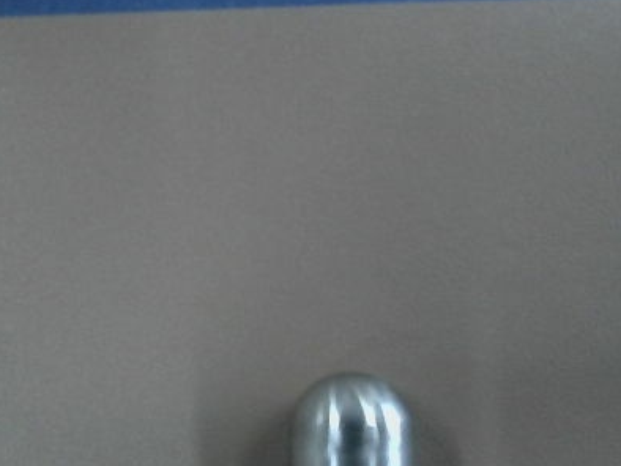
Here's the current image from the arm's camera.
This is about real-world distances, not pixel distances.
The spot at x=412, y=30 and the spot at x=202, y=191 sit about 56 mm from each other.
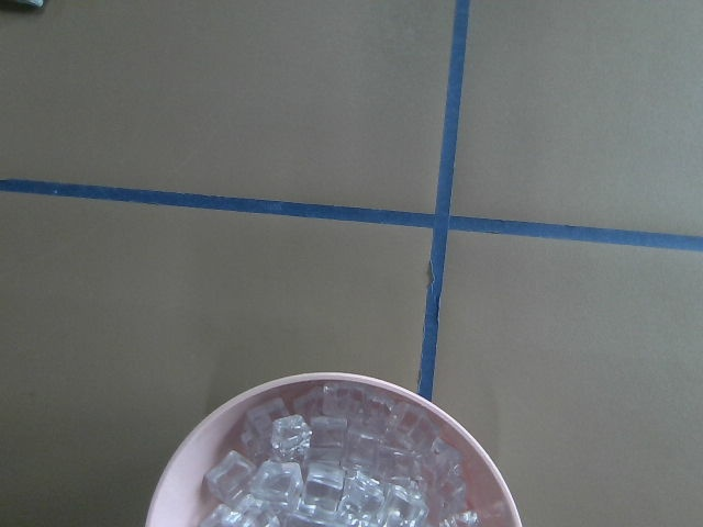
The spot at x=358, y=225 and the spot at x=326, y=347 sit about 91 mm from each other.
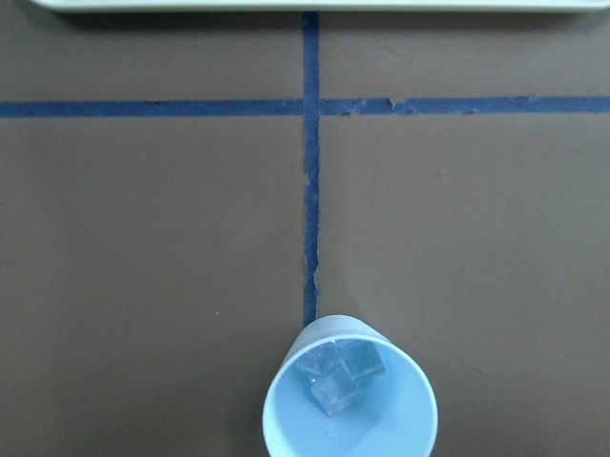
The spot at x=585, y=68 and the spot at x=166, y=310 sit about 298 mm from each other.
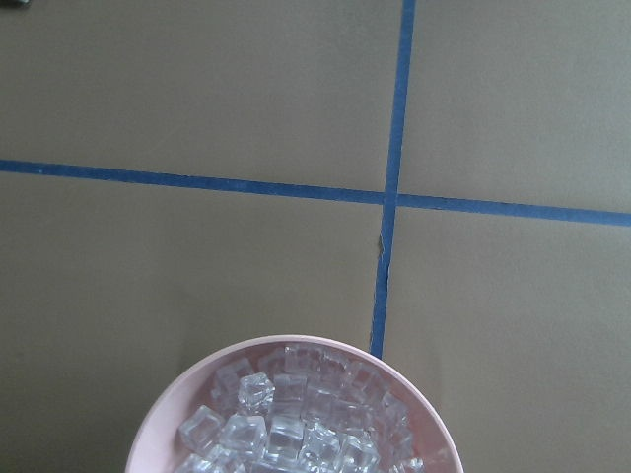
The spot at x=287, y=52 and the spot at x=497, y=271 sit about 244 mm from each other.
